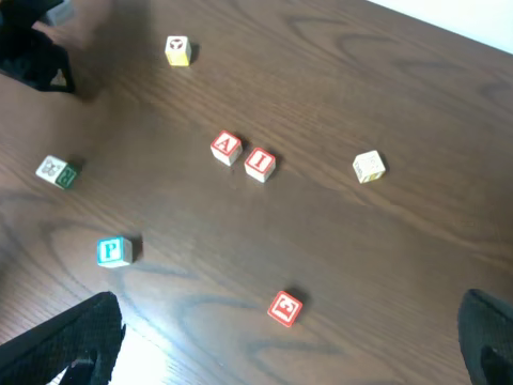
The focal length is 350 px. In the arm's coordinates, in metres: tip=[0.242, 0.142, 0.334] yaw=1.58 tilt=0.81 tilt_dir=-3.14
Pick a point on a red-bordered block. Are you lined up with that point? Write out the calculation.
Red-bordered block: pixel (285, 306)
Spot straight below the gripper: (283, 328)
Error right in the image ≈ 0.002 m
Error up in the image ≈ 0.024 m
Image right, in the arm's axes = (cos(yaw), sin(yaw)) = (cos(1.58), sin(1.58)) = (-0.009, 1.000)
Image up, in the arm's axes = (-sin(yaw), cos(yaw)) = (-1.000, -0.009)
Move = error right · image right + error up · image up = 0.002 · (-0.009, 1.000) + 0.024 · (-1.000, -0.009) = (-0.024, 0.002) m
Target = tip + move = (0.242, 0.142) + (-0.024, 0.002) = (0.218, 0.144) m
Distance to move = √((-0.024)² + 0.002²) = 0.024 m
Lined up (within 0.02 m)? 0.024 ≥ 0.02, so no
